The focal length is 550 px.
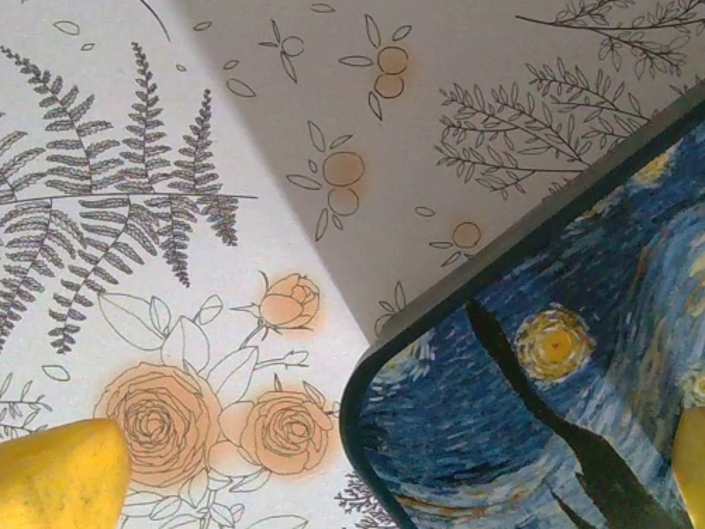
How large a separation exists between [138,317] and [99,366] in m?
0.020

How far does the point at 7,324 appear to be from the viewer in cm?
18.2

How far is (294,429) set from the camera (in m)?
0.173

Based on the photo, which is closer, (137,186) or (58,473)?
(58,473)

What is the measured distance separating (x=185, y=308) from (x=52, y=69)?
3.47 inches

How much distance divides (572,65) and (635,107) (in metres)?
0.023

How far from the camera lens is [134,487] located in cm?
17.9

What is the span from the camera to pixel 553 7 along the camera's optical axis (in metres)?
0.162

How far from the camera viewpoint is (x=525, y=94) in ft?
0.538

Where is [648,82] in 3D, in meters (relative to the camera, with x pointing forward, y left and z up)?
(0.160, -0.091, 0.056)

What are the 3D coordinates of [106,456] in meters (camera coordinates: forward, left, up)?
(0.094, 0.040, -0.031)

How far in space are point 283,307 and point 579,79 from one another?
116 mm

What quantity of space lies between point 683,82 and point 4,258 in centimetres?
22.1

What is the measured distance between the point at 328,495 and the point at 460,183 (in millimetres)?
105

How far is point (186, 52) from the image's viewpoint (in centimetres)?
17.4

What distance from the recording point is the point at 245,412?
0.573ft

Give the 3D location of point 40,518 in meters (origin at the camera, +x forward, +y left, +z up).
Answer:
(0.078, 0.042, -0.034)

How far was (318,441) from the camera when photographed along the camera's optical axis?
0.173 m

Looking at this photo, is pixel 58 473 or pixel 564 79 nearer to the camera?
pixel 58 473

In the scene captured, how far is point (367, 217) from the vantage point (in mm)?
170

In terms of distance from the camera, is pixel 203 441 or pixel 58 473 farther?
pixel 203 441
